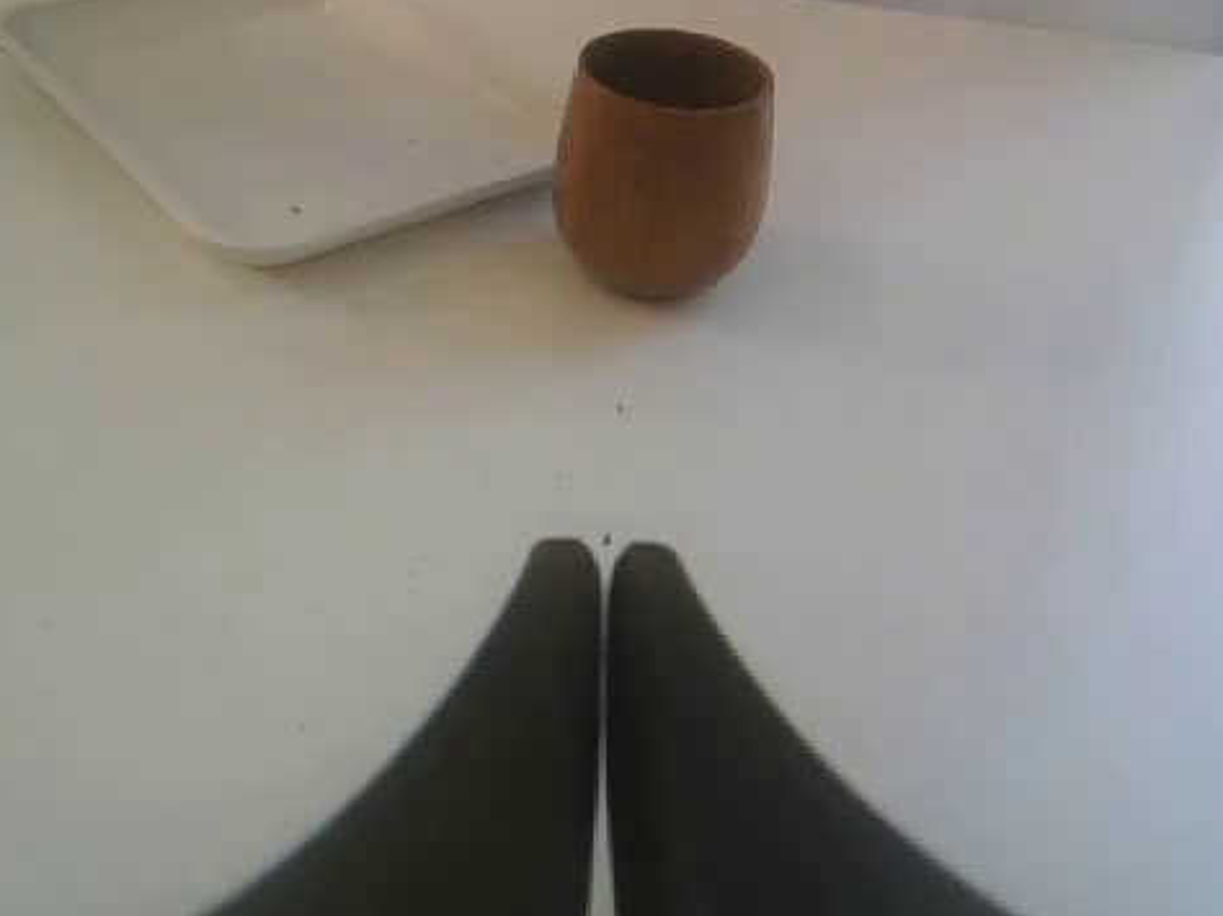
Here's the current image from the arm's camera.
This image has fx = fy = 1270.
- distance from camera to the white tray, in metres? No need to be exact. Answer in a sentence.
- The camera is 0.54 m from the white tray.
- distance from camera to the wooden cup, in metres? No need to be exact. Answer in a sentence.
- The camera is 0.40 m from the wooden cup.
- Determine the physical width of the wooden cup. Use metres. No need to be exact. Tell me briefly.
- Maybe 0.07 m.
